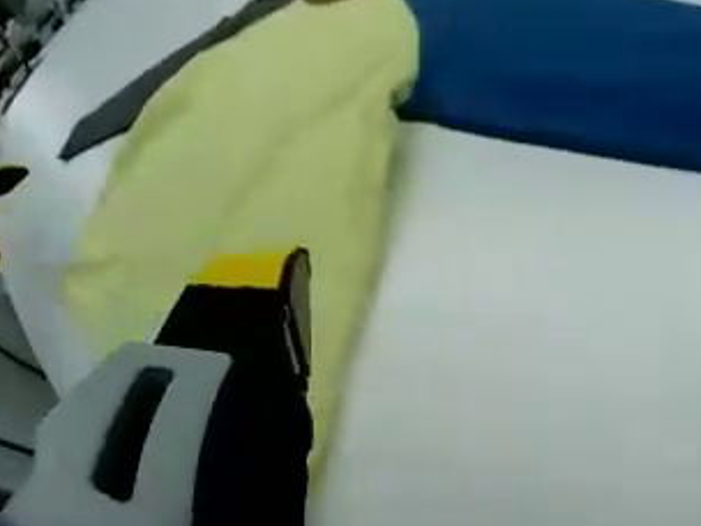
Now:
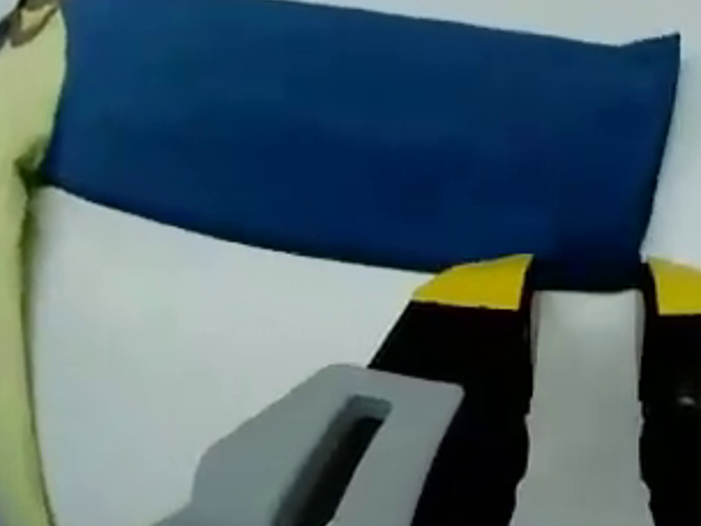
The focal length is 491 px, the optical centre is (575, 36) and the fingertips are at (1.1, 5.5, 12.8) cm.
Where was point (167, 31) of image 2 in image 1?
[513, 4]
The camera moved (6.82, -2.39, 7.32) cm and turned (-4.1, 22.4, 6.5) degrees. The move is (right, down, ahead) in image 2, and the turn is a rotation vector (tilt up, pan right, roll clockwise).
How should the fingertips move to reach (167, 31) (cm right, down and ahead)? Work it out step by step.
Same point in image 1: (513, 4)
Lens distortion: too large to triangulate
Depth ≈ 20.2 cm
Right of the camera ≈ -22.7 cm
Down from the camera ≈ -0.3 cm
From the fingertips = (right, down, depth) - fingertips = (-22.7, -0.3, 20.2) - (1.1, 5.5, 12.8) = (-23.8, -5.8, 7.4) cm
Would closing now pinch that exact spot? no
